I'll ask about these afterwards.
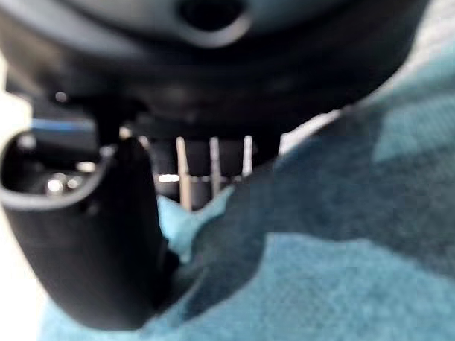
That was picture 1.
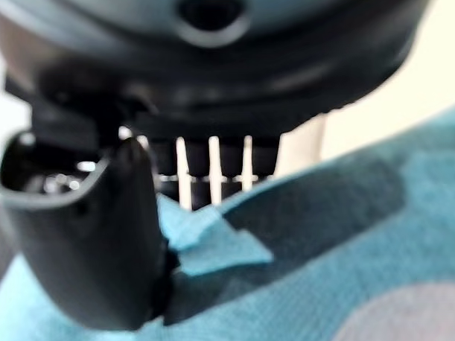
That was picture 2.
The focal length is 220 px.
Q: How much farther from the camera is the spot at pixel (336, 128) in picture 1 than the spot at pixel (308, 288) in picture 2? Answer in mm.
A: 24 mm
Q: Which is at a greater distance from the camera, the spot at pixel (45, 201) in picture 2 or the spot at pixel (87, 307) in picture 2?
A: the spot at pixel (87, 307) in picture 2
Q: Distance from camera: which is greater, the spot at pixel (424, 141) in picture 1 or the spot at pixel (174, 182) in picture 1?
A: the spot at pixel (174, 182) in picture 1
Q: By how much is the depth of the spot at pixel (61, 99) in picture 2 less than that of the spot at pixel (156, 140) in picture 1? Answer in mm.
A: 62 mm
